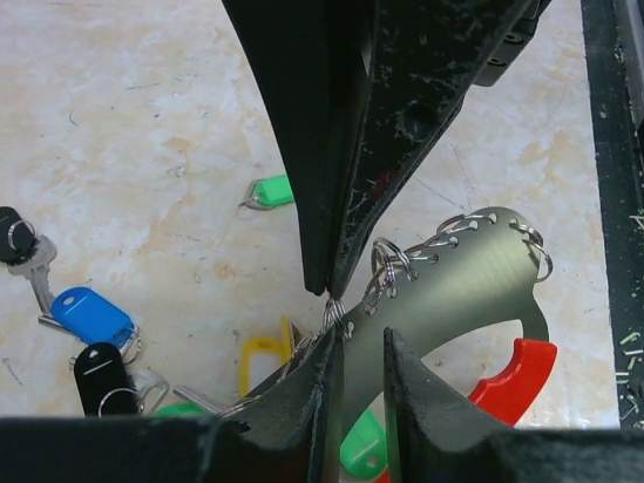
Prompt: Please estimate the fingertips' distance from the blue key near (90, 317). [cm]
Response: approx 15.9 cm

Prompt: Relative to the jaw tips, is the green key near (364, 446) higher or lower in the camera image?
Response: lower

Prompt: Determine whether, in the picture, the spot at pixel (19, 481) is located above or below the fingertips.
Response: below

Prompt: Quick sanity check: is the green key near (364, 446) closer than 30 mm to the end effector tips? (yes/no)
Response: no

